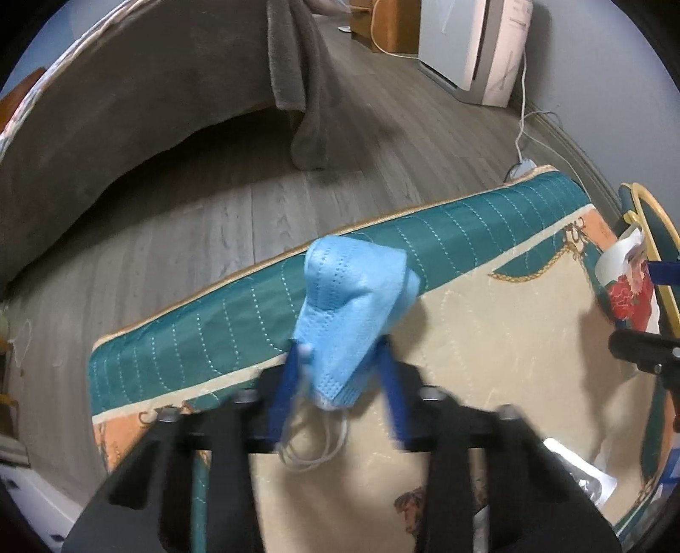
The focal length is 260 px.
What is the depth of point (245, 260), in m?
0.44
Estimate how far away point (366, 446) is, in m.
0.12
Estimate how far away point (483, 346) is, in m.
0.13
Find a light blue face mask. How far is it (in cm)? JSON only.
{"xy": [362, 286], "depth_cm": 10.7}
